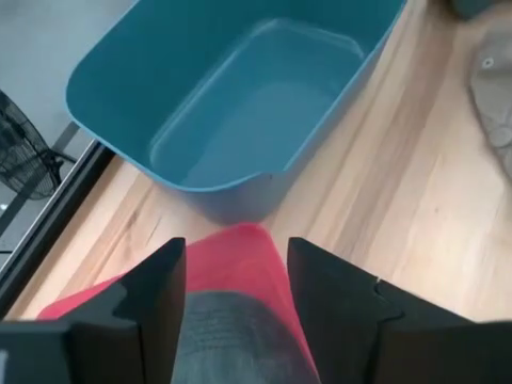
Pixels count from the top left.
Counting pixel columns from the left edge, does the hat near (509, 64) come before the middle column? no
Pulling the hat to centre it in the picture: is the trailing edge its right or left side? right
